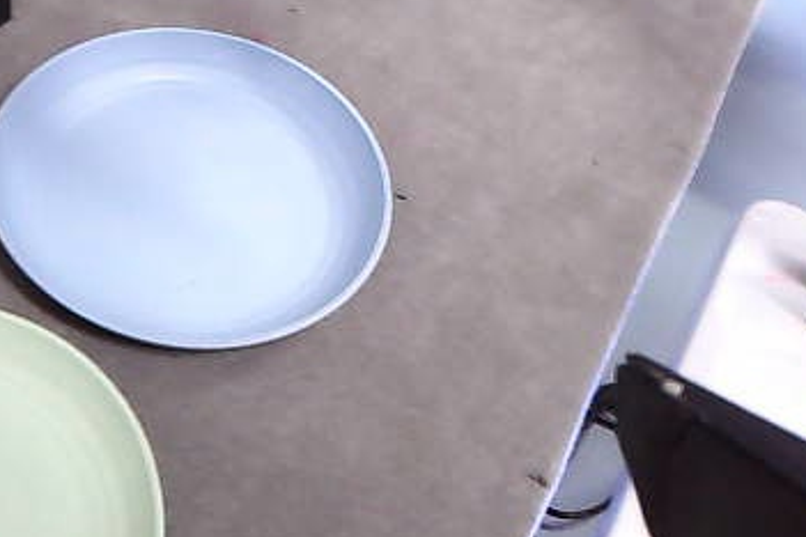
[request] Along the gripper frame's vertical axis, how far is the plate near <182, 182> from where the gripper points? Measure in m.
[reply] You'd move 0.11 metres down.
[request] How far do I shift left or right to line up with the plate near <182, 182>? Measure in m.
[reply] 0.04 metres left, approximately.
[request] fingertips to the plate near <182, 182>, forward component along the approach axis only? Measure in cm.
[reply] 39 centimetres.
